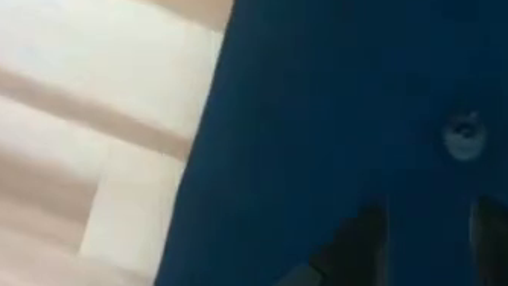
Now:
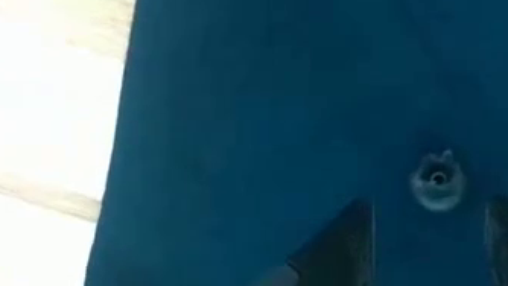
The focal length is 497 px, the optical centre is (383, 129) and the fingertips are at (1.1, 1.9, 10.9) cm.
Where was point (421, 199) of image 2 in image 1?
[450, 149]
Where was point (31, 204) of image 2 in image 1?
[136, 142]
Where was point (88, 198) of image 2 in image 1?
[183, 138]
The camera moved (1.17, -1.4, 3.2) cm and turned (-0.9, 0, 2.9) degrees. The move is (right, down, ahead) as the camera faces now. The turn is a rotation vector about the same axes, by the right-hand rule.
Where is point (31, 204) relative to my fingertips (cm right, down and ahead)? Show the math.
Match in image 1: (136, 142)
Lens distortion: small
Corrected for the turn = (136, 142) rotated by (0.9, 0, -2.9) degrees = (137, 147)
Shift in x = 137 - 31 = 106 px
Pixels from centre = 137 - 383 = -246 px
Depth = (focal length × move right - pixels from centre × move ahead) / shift = (497 × 1.17 - (-246) × 3.2) / 106 = (581.49 - (-787.2)) / 106 = 1368.69 / 106 = 12.9 cm
Right of the camera ≈ -9.3 cm
Down from the camera ≈ 2.0 cm
Offset = (right, down, depth) - fingertips = (-9.3, 2.0, 12.9) - (1.1, 1.9, 10.9) = (-10.4, 0.1, 2.0) cm
Between the fingers? no
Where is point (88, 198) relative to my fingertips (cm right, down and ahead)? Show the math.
Match in image 1: (183, 138)
Lens distortion: small
Corrected for the turn = (183, 138) rotated by (0.9, 0, -2.9) degrees = (184, 140)
Shift in x = 184 - 88 = 96 px
Pixels from centre = 184 - 383 = -199 px
Depth = (focal length × move right - pixels from centre × move ahead) / shift = (497 × 1.17 - (-199) × 3.2) / 96 = (581.49 - (-636.8)) / 96 = 1218.29 / 96 = 12.7 cm
Right of the camera = (x - centre x) × depth / focal length = (88 - 383) × 12.7 / 497 = -7.5 cm
Down from the camera = (y - centre y) × depth / focal length = (198 - 129) × 12.7 / 497 = 1.8 cm
Offset = (right, down, depth) - fingertips = (-7.5, 1.8, 12.7) - (1.1, 1.9, 10.9) = (-8.6, -0.1, 1.8) cm
Between the fingers? no
